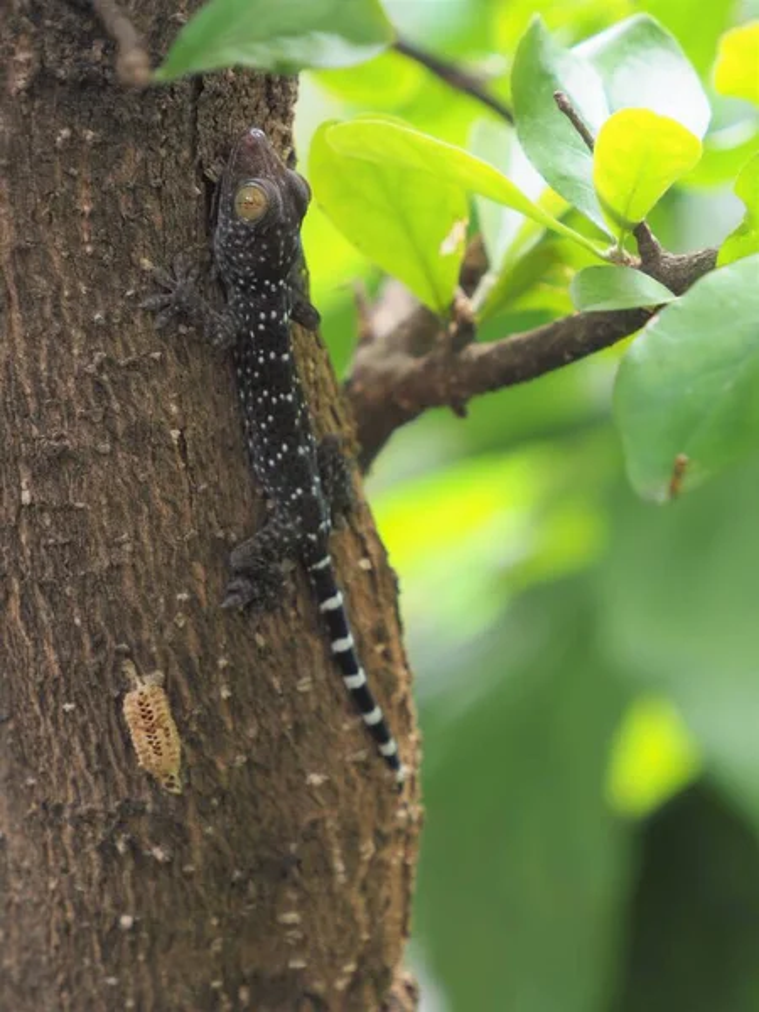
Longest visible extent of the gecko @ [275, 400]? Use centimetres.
11.2 cm.
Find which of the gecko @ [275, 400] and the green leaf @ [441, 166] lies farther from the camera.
The gecko.
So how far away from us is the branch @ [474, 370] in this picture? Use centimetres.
30.4 cm.
